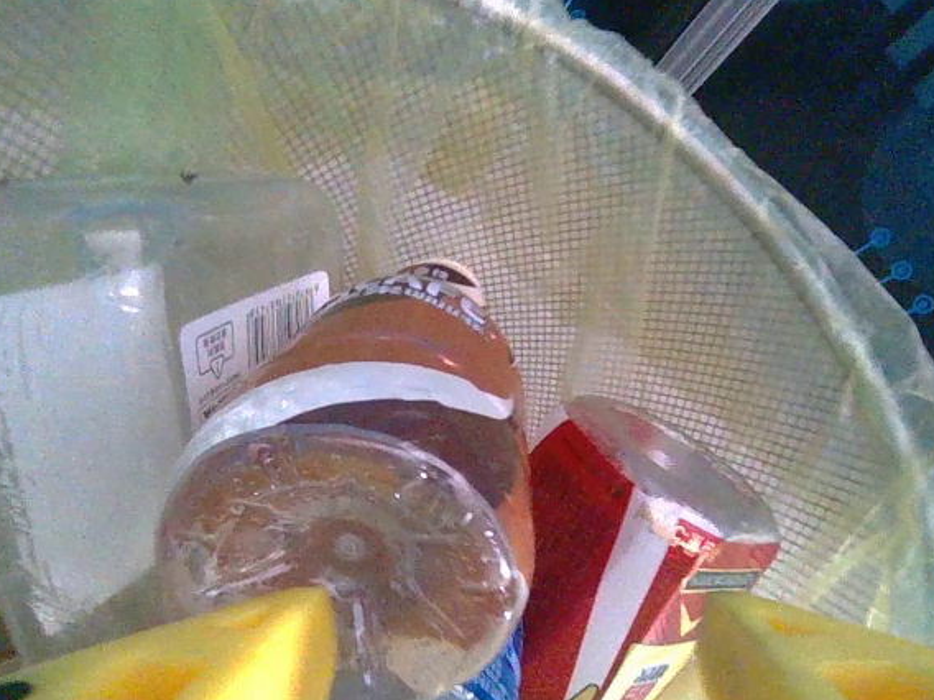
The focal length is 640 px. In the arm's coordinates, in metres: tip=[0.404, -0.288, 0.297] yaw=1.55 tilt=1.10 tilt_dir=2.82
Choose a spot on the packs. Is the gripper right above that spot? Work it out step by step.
Packs: pixel (622, 569)
Where the gripper would land: (505, 624)
Offset right in the picture ≈ 0.054 m
Offset up in the picture ≈ 0.025 m
Picture right, in the arm's axes = (cos(yaw), sin(yaw)) = (cos(1.55), sin(1.55)) = (0.021, 1.000)
Picture up, in the arm's axes = (-sin(yaw), cos(yaw)) = (-1.000, 0.021)
Move = offset right × picture right + offset up × picture up = 0.054 × (0.021, 1.000) + 0.025 × (-1.000, 0.021) = (-0.024, 0.055) m
Goal = tip + move = (0.404, -0.288) + (-0.024, 0.055) = (0.380, -0.233) m
Distance to move = √((-0.024)² + 0.055²) = 0.060 m
Lined up (within 0.02 m)? 0.060 ≥ 0.02, so no
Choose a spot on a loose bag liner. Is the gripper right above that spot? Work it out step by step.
Loose bag liner: pixel (901, 488)
Where the gripper would land: (505, 624)
Offset right in the picture ≈ 0.115 m
Offset up in the picture ≈ 0.045 m
Picture right, in the arm's axes = (cos(yaw), sin(yaw)) = (cos(1.55), sin(1.55)) = (0.021, 1.000)
Picture up, in the arm's axes = (-sin(yaw), cos(yaw)) = (-1.000, 0.021)
Move = offset right × picture right + offset up × picture up = 0.115 × (0.021, 1.000) + 0.045 × (-1.000, 0.021) = (-0.043, 0.116) m
Goal = tip + move = (0.404, -0.288) + (-0.043, 0.116) = (0.361, -0.172) m
Distance to move = √((-0.043)² + 0.116²) = 0.124 m
Lined up (within 0.02 m)? 0.124 ≥ 0.02, so no
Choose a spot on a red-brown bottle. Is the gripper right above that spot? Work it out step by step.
Red-brown bottle: pixel (351, 538)
Where the gripper would land: (505, 624)
Offset right in the picture ≈ -0.024 m
Offset up in the picture ≈ 0.009 m
Picture right, in the arm's axes = (cos(yaw), sin(yaw)) = (cos(1.55), sin(1.55)) = (0.021, 1.000)
Picture up, in the arm's axes = (-sin(yaw), cos(yaw)) = (-1.000, 0.021)
Move = offset right × picture right + offset up × picture up = -0.024 × (0.021, 1.000) + 0.009 × (-1.000, 0.021) = (-0.010, -0.024) m
Goal = tip + move = (0.404, -0.288) + (-0.010, -0.024) = (0.394, -0.312) m
Distance to move = √((-0.010)² + (-0.024)²) = 0.026 m
Lined up (within 0.02 m)? 0.026 ≥ 0.02, so no
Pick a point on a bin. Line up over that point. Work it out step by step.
Bin: pixel (803, 322)
Where the gripper would land: (505, 624)
Offset right in the picture ≈ 0.097 m
Offset up in the picture ≈ 0.094 m
Picture right, in the arm's axes = (cos(yaw), sin(yaw)) = (cos(1.55), sin(1.55)) = (0.021, 1.000)
Picture up, in the arm's axes = (-sin(yaw), cos(yaw)) = (-1.000, 0.021)
Move = offset right × picture right + offset up × picture up = 0.097 × (0.021, 1.000) + 0.094 × (-1.000, 0.021) = (-0.092, 0.099) m
Goal = tip + move = (0.404, -0.288) + (-0.092, 0.099) = (0.312, -0.189) m
Distance to move = √((-0.092)² + 0.099²) = 0.135 m
Already lined up (within 0.02 m)? 0.135 ≥ 0.02, so no
